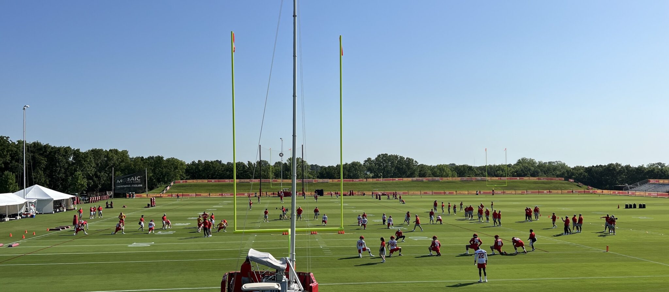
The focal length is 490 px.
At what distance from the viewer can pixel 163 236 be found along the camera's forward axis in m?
34.1

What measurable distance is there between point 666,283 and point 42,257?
28.2 meters

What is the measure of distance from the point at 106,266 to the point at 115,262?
92 cm

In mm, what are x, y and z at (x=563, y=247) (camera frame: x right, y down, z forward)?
(12882, 5721, 27703)

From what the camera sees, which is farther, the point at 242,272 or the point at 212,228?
the point at 212,228

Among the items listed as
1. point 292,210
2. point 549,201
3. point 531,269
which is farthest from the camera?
point 549,201

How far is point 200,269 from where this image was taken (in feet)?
71.4

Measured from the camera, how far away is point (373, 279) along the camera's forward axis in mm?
19484

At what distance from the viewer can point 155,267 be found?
73.2 ft

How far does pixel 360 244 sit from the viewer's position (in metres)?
24.6

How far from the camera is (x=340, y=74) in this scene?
1686 cm

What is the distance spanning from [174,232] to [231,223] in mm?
8014

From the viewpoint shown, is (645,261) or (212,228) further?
(212,228)

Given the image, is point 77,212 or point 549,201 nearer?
point 77,212

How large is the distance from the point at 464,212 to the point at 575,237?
2292 centimetres

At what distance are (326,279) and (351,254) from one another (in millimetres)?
5898

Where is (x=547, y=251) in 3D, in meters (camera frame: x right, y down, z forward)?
(11.48, 5.65, 26.53)

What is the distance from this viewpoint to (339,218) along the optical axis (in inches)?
1839

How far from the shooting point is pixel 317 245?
28.6 meters

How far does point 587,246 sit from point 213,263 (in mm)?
20673

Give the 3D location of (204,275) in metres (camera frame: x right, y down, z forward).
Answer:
(-5.35, 5.36, 20.34)

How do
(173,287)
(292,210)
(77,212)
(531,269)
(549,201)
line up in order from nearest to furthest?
(292,210), (173,287), (531,269), (77,212), (549,201)

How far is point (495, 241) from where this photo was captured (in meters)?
27.0
